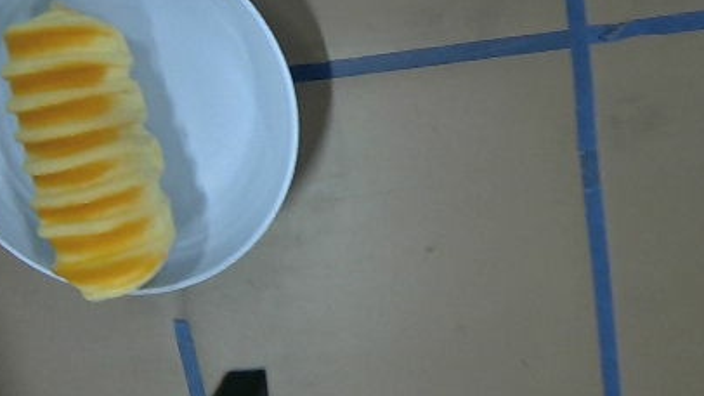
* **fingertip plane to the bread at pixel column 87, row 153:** 9.7 in
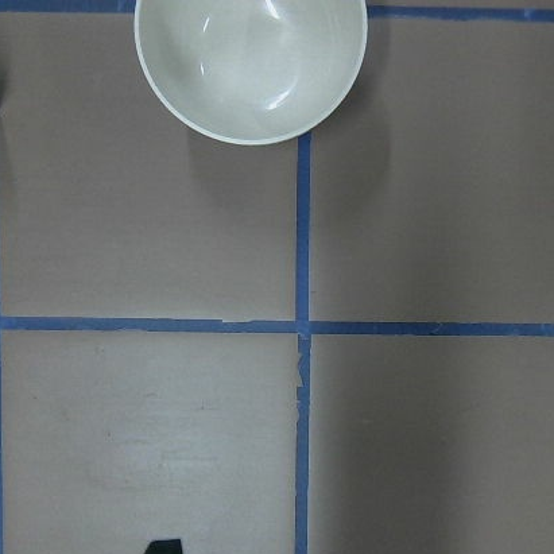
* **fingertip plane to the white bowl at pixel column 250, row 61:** 13.0 in
